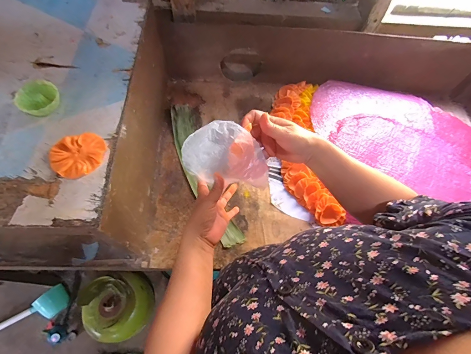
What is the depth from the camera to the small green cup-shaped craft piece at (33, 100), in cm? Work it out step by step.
Edges: (13, 98), (60, 98)
True size across the view ≈ 7.6 cm
Apparent size = 60 - 13 = 47 px
Focal length ≈ 260 px
Depth = focal length · true size / apparent size = 260 · 7.6 / 47 = 42.0 cm
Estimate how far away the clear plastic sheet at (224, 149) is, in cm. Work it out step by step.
Edges: (181, 156), (265, 157)
True size across the view ≈ 13.6 cm
Apparent size = √((265 - 181)² + (157 - 156)²) = 84 px
Depth = focal length · true size / apparent size = 260 · 13.6 / 84 = 42.1 cm
